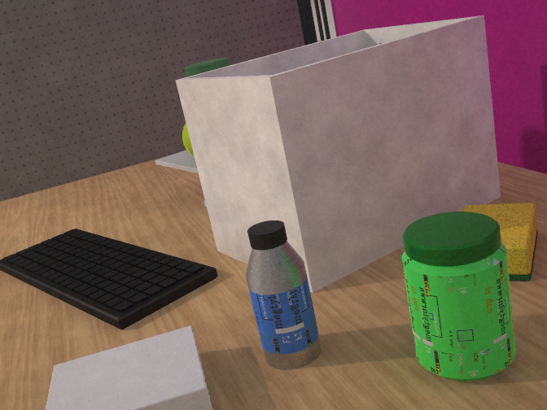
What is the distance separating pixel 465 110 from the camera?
2.354 ft

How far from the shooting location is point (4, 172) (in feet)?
4.30

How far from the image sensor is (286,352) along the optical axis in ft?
1.66

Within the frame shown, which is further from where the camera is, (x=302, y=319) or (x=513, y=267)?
(x=513, y=267)

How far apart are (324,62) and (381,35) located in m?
0.28

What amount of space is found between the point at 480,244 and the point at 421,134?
28.7 centimetres

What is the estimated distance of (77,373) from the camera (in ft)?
1.68

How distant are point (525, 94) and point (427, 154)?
36.9 centimetres

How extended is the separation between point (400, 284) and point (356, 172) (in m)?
0.12

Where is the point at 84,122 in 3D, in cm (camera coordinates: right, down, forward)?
(-41.0, -17.9, 134.4)

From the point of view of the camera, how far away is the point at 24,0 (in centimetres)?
125.1

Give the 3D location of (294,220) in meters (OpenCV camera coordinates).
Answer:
(0.020, 0.016, 0.614)

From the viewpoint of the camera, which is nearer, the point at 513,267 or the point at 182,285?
the point at 513,267

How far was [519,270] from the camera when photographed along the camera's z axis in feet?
1.86

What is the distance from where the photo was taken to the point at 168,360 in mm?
504

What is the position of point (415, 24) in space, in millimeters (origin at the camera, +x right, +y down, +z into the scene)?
(178, -226, 785)

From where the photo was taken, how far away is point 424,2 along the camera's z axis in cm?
114.4

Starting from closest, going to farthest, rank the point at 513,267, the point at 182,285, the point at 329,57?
the point at 513,267 < the point at 182,285 < the point at 329,57

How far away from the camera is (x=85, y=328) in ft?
2.16

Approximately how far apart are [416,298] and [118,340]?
0.32 meters

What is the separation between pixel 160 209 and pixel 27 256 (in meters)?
0.23

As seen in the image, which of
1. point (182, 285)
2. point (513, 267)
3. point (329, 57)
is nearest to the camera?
point (513, 267)

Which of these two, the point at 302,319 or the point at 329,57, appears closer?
the point at 302,319
